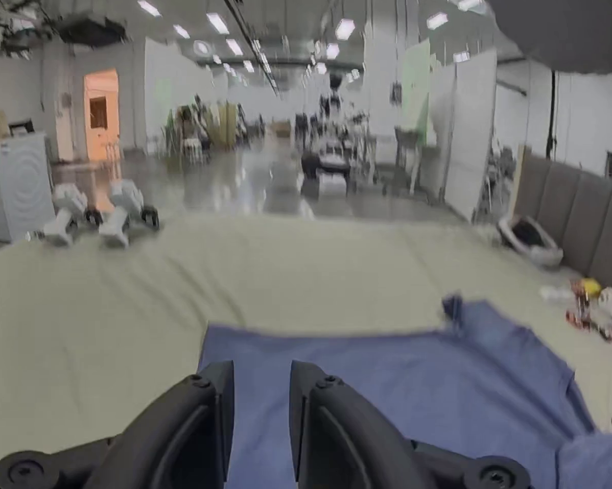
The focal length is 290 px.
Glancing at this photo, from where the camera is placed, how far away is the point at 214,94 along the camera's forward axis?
6533 millimetres

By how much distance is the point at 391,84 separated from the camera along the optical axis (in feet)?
17.296

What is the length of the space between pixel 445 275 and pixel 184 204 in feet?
9.515

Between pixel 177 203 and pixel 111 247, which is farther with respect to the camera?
pixel 177 203

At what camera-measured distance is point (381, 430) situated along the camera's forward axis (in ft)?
0.219

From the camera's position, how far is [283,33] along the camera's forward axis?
20.650 ft

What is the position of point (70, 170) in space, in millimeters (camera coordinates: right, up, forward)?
(-5062, 1643, 4734)

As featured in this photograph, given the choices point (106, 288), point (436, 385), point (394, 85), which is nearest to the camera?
point (436, 385)

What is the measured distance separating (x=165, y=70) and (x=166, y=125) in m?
1.451

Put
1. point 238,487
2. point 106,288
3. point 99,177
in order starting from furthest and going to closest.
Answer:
point 99,177 → point 106,288 → point 238,487

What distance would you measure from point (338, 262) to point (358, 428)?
70.3 cm

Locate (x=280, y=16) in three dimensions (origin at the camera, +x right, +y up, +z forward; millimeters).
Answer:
(-450, 5938, 6003)

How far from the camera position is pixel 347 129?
13.382 feet

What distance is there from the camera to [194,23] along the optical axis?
5566 mm

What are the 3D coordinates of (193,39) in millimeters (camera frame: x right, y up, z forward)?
(-2696, 5322, 5843)

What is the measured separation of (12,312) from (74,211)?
46.6 centimetres

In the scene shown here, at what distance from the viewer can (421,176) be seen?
427.6cm

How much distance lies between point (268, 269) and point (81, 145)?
25.206ft

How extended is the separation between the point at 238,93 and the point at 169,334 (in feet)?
24.008

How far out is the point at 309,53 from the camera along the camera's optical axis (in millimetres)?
6501

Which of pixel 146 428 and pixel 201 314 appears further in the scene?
pixel 201 314

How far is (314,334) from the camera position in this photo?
1.620ft
